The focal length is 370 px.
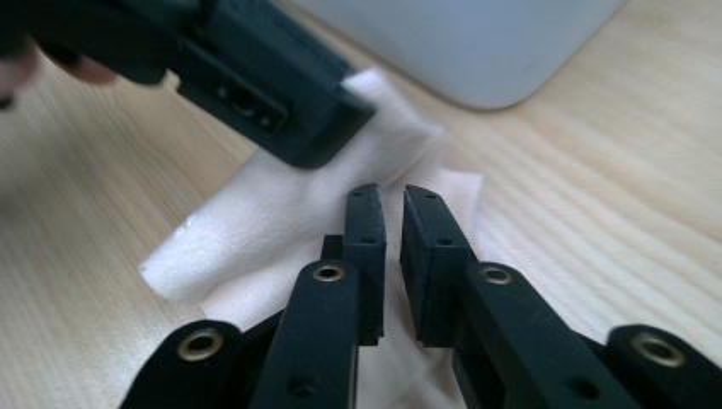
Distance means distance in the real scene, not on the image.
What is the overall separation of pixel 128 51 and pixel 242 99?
0.069 feet

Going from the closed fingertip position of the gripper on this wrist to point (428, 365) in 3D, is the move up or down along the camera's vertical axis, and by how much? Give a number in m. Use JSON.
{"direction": "down", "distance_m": 0.042}

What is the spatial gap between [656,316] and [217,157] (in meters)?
0.168

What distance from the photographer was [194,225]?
0.267ft

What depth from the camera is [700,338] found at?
0.379 feet

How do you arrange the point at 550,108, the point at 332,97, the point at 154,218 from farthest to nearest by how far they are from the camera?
the point at 550,108 → the point at 154,218 → the point at 332,97

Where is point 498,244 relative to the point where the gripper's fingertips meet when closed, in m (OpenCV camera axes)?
(0.040, 0.008, 0.019)

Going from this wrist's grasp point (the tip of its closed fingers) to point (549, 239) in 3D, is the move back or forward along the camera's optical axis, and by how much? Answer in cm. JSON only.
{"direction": "forward", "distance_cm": 2.0}

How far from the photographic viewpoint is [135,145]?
6.17 inches

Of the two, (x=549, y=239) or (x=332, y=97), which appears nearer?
(x=332, y=97)

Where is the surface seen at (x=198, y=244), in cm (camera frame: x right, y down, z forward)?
(-3.6, 0.9, 8.1)

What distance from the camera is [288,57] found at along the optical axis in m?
0.073

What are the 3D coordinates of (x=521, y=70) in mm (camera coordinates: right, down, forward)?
(60, -49, 136)

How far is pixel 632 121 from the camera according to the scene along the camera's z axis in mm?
157

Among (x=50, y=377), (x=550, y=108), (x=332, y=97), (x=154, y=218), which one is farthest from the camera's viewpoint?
(x=550, y=108)

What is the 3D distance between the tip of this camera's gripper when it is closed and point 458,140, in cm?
6.2

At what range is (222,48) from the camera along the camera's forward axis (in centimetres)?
7.1

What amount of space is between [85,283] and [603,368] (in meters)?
0.152

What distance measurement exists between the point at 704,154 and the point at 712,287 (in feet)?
0.190

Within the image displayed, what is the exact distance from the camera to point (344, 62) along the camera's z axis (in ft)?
0.290

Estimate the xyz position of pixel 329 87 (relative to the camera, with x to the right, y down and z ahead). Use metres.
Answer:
(-0.006, -0.024, 0.077)

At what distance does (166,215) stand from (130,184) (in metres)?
0.023

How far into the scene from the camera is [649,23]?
185 mm

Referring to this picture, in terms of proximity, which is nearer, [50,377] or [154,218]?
[50,377]

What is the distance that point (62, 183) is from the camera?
0.489 ft
